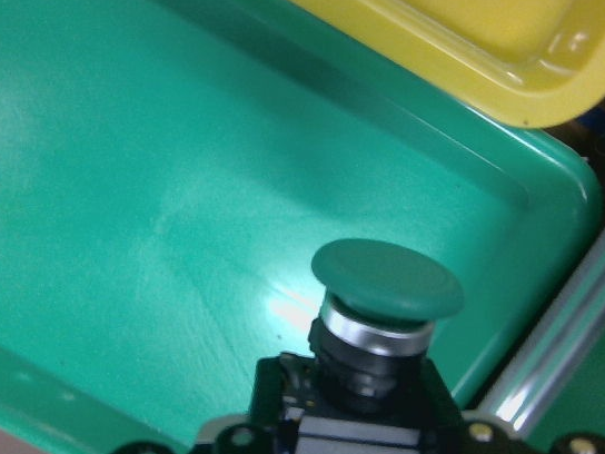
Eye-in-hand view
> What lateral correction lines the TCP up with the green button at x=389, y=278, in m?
0.011 meters right.
